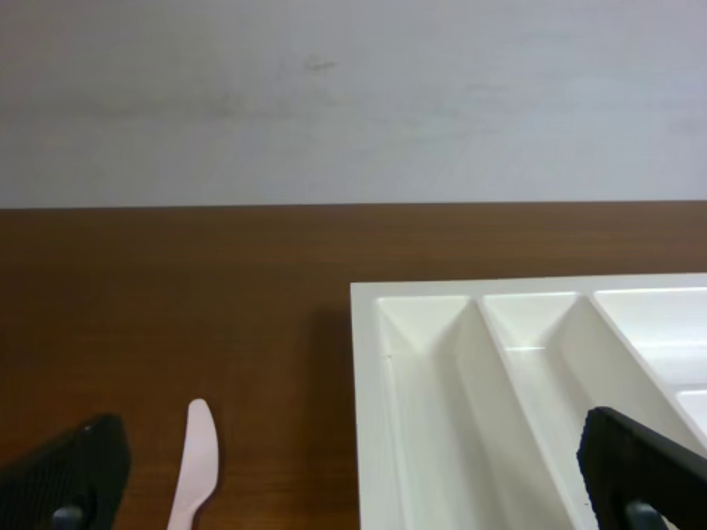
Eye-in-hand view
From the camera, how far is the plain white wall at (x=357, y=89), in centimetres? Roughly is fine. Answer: I'd say 55 cm.
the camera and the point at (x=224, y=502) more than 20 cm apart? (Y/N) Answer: Y.
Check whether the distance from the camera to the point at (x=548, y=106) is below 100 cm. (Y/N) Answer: Y.
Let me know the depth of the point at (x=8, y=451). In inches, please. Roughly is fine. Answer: Around 12 in.
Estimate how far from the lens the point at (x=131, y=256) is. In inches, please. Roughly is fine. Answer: The depth is 20 in.
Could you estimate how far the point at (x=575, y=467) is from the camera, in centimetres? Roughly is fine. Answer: Maybe 28 cm.
